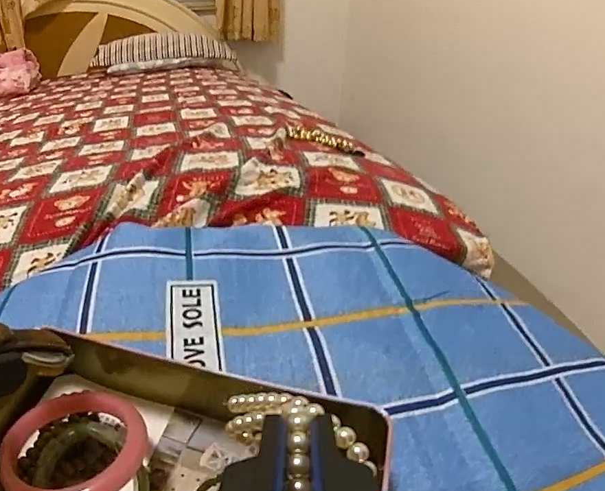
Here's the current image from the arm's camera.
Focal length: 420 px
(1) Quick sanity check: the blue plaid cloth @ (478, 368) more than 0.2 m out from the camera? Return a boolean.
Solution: true
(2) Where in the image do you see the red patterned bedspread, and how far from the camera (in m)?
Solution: (100, 176), 0.49 m
